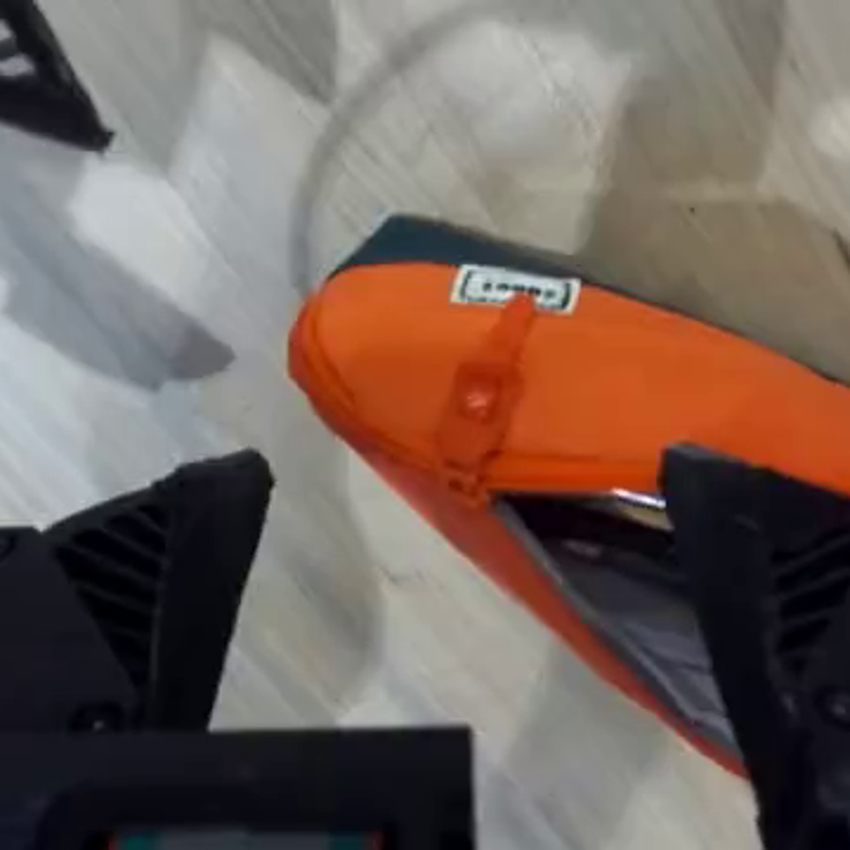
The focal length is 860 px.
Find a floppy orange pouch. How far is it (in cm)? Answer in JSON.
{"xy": [504, 378], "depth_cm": 23.1}
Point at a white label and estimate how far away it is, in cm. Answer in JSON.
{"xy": [487, 284], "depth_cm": 26.0}
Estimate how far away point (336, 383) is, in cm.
24.7
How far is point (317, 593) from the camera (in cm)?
37.2
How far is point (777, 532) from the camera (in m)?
0.147
